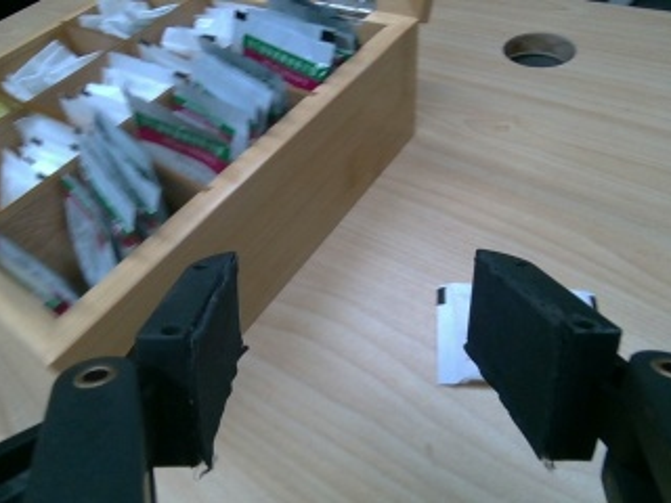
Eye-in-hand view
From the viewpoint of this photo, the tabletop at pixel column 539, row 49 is 35.7 centimeters away.
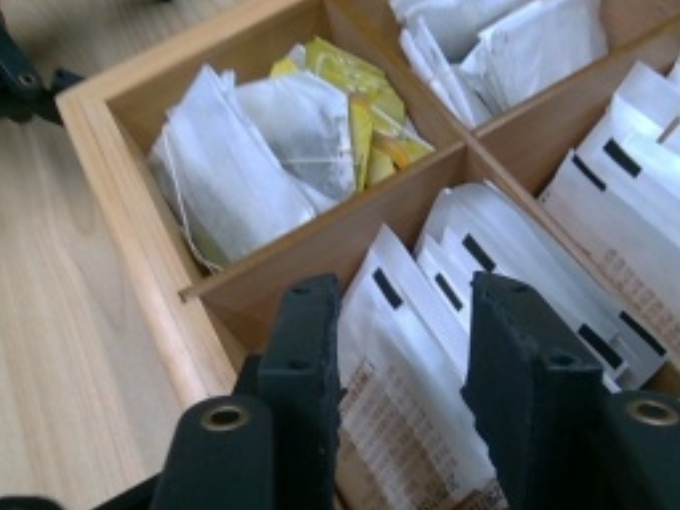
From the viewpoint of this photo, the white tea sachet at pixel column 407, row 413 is 11.9 centimeters away.
